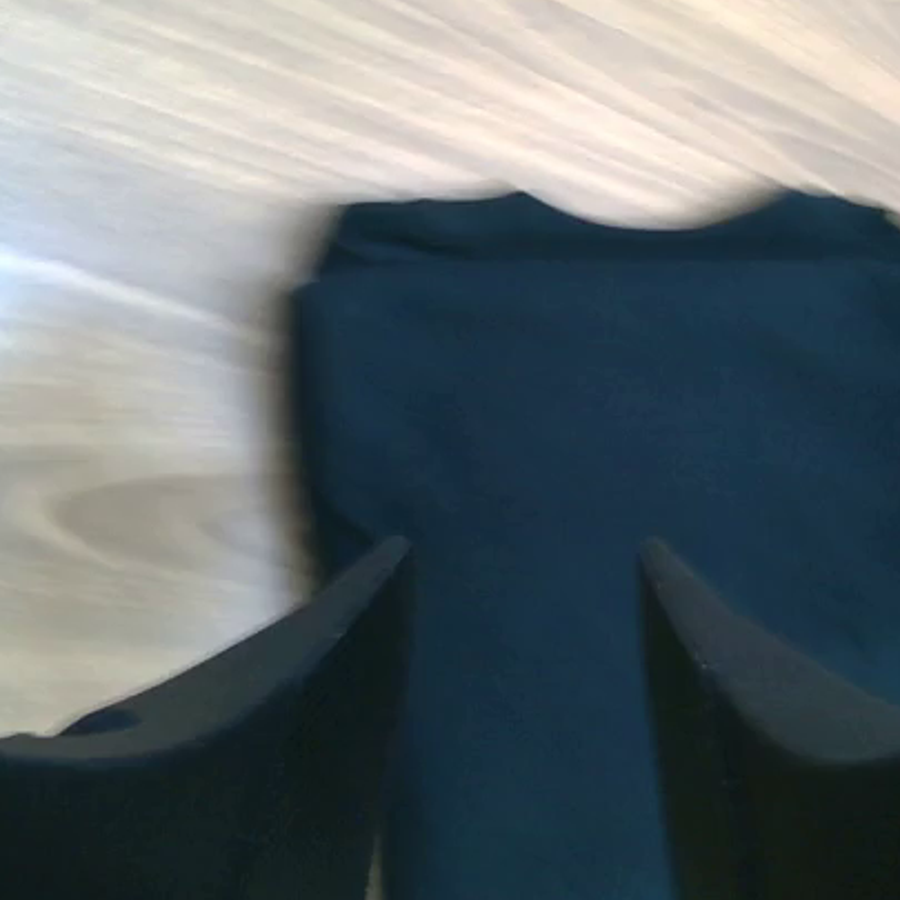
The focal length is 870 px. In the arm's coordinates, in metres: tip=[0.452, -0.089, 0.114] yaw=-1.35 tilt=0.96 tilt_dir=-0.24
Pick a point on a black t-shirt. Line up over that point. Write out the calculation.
Black t-shirt: at (641, 383)
Where the gripper would land: (333, 491)
Offset right in the picture ~ 0.108 m
Offset up in the picture ~ 0.029 m
Picture right, in the arm's axes = (cos(yaw), sin(yaw)) = (cos(-1.35), sin(-1.35)) = (0.219, -0.976)
Picture up, in the arm's axes = (-sin(yaw), cos(yaw)) = (0.976, 0.219)
Move = offset right * picture right + offset up * picture up = 0.108 * (0.219, -0.976) + 0.029 * (0.976, 0.219) = (0.052, -0.099) m
Goal = tip + move = (0.452, -0.089) + (0.052, -0.099) = (0.504, -0.188) m
Distance to move = sqrt(0.052**2 + (-0.099)**2) = 0.112 m
Lined up already (within 0.02 m)? 0.112 >= 0.02, so no
